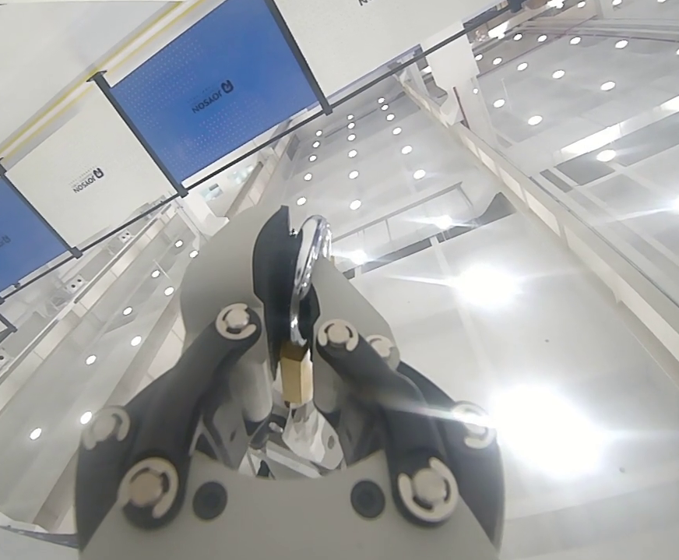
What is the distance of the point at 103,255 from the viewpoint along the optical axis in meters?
7.484

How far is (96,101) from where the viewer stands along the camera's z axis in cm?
276.3

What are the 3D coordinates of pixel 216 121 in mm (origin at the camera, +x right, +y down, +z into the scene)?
(-1000, -1300, 2868)

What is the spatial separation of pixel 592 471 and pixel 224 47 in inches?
224.58

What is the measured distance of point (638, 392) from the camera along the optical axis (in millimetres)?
4611

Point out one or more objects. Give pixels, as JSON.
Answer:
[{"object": "curved steel shackle", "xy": [313, 246]}]

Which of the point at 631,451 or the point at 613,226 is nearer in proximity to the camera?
the point at 631,451

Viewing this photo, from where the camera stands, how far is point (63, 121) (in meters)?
2.853

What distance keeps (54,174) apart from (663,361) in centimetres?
689.6

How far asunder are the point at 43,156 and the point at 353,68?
2.919 m

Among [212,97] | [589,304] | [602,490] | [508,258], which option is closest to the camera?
[212,97]

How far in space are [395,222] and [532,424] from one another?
4725 mm

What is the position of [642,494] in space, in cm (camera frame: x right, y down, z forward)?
(313.6, 222.7, 409.9)

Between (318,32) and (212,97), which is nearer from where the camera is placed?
(318,32)

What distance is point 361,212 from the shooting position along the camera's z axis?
8575 millimetres

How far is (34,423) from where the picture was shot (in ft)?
20.768

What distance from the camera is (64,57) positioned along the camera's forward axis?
6.390 ft

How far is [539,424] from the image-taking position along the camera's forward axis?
507.3 cm
